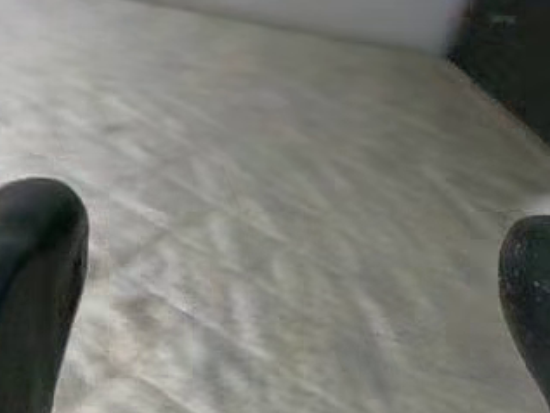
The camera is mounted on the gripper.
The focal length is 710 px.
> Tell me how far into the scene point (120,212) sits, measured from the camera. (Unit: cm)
76.9 centimetres, roughly.
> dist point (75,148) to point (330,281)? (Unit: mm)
About 348 millimetres apart.
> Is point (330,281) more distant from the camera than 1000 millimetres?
No
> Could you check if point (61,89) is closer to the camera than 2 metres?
Yes
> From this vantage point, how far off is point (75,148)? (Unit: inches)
33.5 inches.
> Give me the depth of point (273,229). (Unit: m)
Point (273,229) sits about 0.832 metres away.
